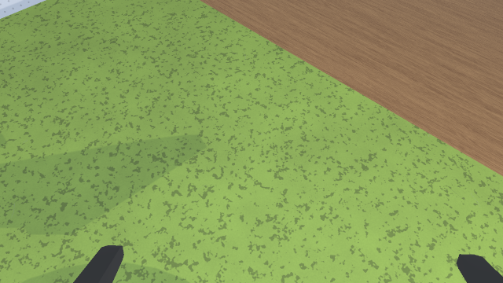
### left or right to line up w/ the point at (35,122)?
left

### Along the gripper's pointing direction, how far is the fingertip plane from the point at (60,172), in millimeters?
103

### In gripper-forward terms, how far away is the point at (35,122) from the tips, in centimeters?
14

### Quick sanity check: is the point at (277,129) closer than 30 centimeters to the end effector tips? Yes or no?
yes

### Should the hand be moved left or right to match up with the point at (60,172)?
left

